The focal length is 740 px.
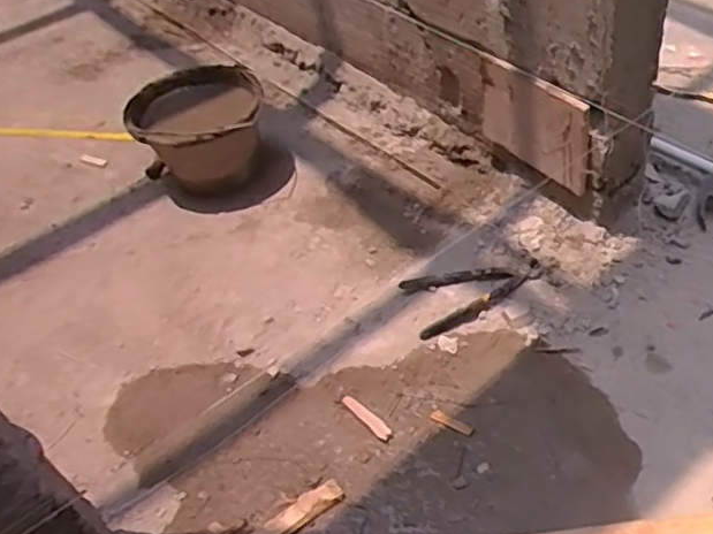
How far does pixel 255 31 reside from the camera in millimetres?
1824

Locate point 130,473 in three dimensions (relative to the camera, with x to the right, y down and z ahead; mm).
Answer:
(-286, 271, 1027)

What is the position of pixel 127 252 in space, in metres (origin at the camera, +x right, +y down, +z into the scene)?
(-0.384, -0.023, 1.380)

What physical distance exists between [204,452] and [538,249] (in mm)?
567

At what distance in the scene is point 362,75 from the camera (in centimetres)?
154.7

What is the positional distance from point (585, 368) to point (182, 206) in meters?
0.806

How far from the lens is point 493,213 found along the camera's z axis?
122.5 centimetres

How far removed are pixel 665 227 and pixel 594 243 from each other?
0.418 feet

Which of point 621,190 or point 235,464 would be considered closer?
point 235,464

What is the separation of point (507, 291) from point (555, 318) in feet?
0.279

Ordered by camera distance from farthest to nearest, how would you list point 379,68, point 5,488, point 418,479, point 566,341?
point 379,68, point 566,341, point 418,479, point 5,488

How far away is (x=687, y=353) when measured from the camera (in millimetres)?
973

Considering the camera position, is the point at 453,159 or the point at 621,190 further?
the point at 453,159

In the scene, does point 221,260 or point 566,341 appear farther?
point 221,260

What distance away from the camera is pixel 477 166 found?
4.324 ft

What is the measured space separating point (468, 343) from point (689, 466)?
347 millimetres

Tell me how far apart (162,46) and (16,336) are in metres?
0.950

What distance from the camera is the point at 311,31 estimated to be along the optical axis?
1.658 meters

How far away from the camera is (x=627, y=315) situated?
3.389 feet

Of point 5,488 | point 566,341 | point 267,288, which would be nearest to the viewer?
point 5,488

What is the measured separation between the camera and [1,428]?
705mm

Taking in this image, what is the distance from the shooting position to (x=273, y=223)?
137.7 cm

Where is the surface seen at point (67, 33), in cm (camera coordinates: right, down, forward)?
(-69.4, -57.3, 202.8)
